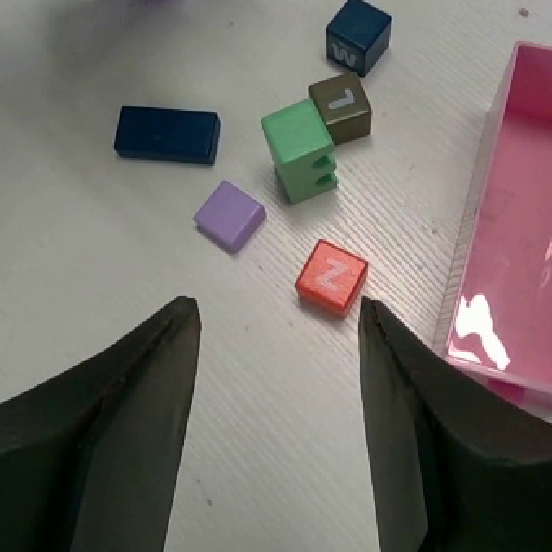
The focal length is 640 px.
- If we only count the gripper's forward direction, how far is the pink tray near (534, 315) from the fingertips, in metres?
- The pink tray is 0.109 m ahead.
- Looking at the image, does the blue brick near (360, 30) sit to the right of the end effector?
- yes
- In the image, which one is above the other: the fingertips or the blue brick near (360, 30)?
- In the image, the blue brick near (360, 30) is above the fingertips.
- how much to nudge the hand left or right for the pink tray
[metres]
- Just about 0.131 m to the right.
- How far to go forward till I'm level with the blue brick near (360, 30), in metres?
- About 0.252 m.
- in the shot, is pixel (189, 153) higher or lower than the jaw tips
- Pixel (189, 153) is higher in the shot.
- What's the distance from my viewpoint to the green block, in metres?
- 0.324 m.
